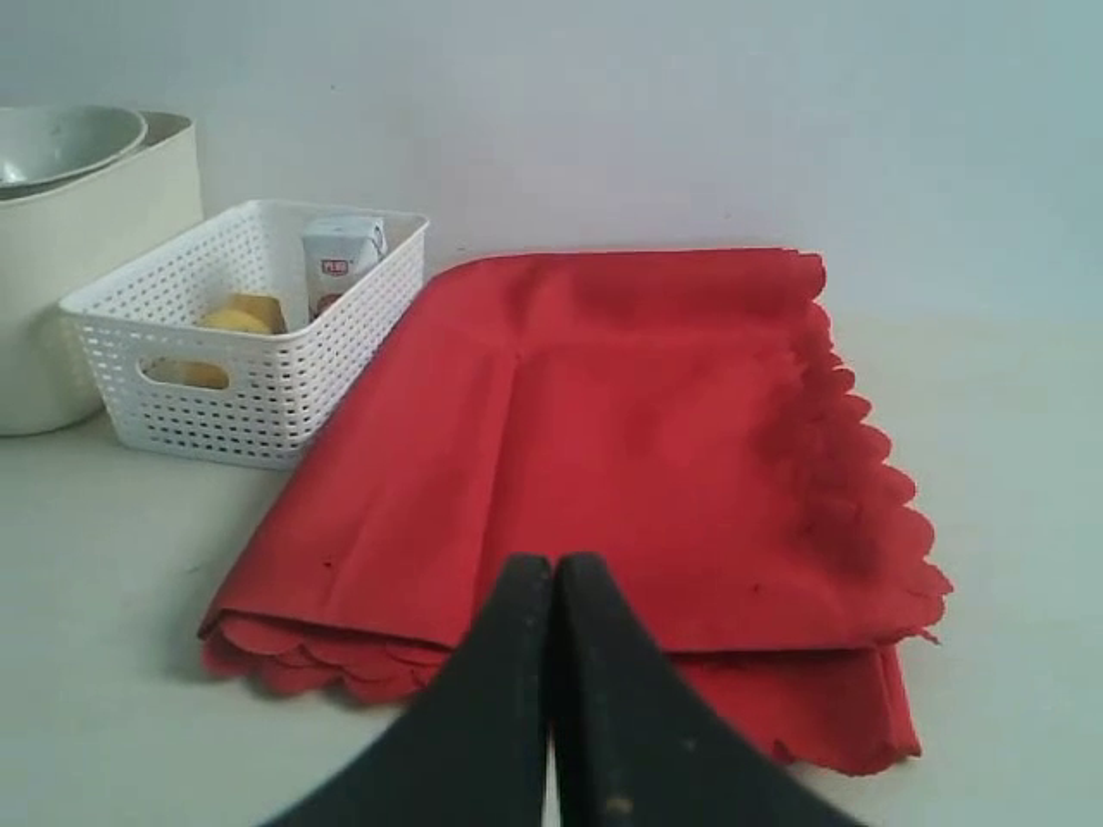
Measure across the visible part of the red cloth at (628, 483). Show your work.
Real size ≈ 31.0 cm
Edge pixels: (318, 440), (929, 526)
Size in pixels = √((929 − 318)² + (526 − 440)²) = 617 px
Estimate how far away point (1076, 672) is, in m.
0.366
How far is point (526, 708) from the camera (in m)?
0.078
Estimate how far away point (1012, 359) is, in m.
0.622
